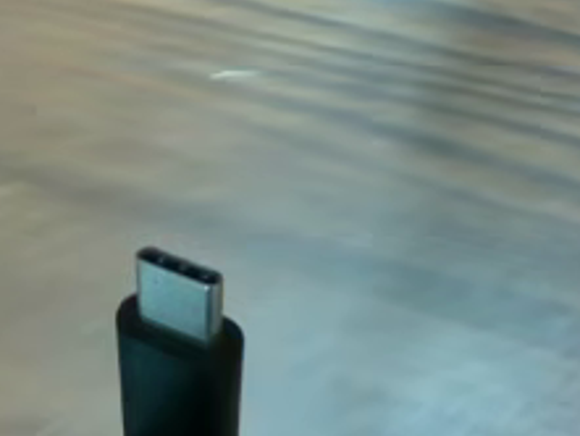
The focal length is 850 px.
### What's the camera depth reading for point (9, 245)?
25.5 centimeters.

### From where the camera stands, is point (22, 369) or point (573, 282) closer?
Point (573, 282).

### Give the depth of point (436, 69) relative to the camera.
20.2 centimeters.

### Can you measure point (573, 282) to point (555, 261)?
0.7 centimeters.

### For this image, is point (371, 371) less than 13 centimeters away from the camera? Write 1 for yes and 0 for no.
0

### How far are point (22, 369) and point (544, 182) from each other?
17.0 centimeters.

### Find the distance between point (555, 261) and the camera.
21.1 centimeters.

